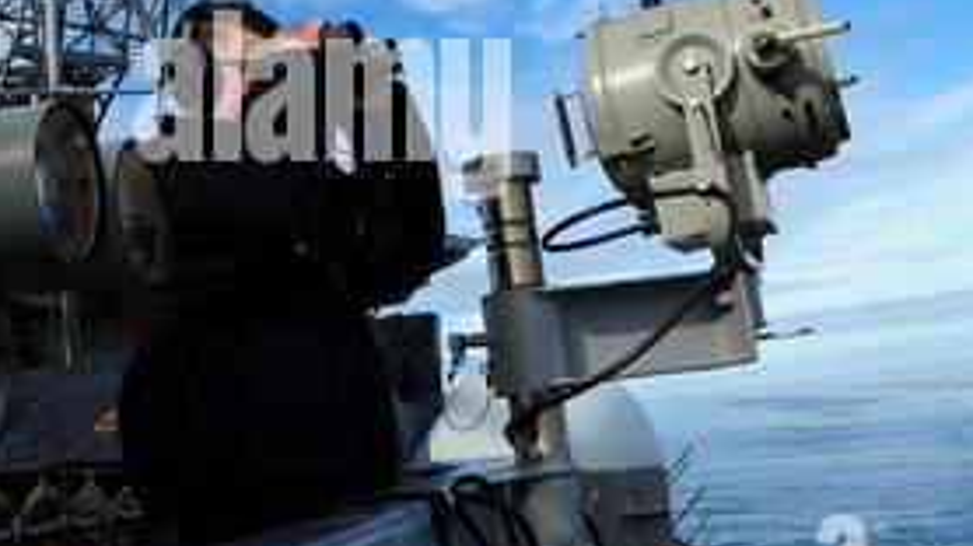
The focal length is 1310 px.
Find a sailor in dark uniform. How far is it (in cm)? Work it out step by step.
Position in the image: (274, 306)
Edges: (239, 530), (309, 26)
Span in pixels = √((309 - 239)² + (530 - 26)²) = 509 px
Actual span ≈ 90.0 cm
Depth = focal length × actual span / span in pixels = 1310 × 90.0 / 509 = 231.6 cm
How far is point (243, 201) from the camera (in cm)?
229.2
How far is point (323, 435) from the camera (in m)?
2.327
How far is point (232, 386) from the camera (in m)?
2.267
